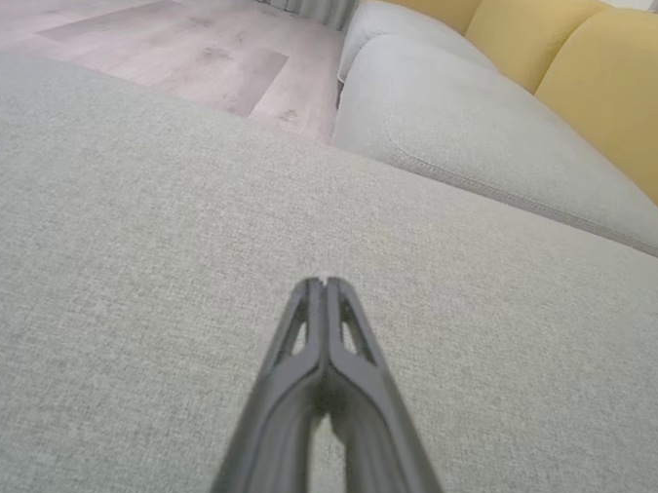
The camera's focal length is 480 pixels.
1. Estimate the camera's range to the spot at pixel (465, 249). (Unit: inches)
about 13.4 inches
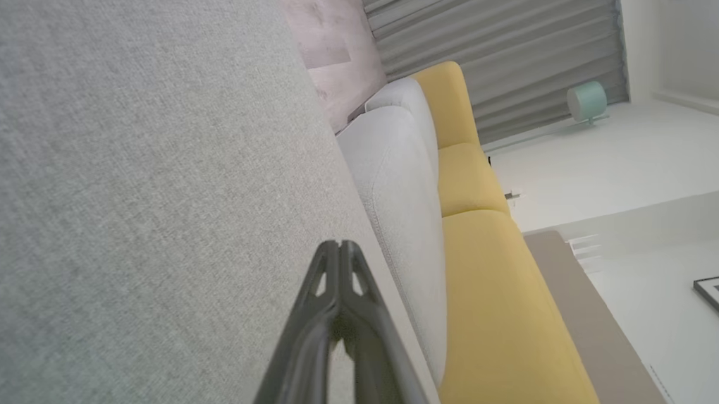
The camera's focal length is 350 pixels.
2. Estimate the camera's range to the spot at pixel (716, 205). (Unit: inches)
about 66.4 inches
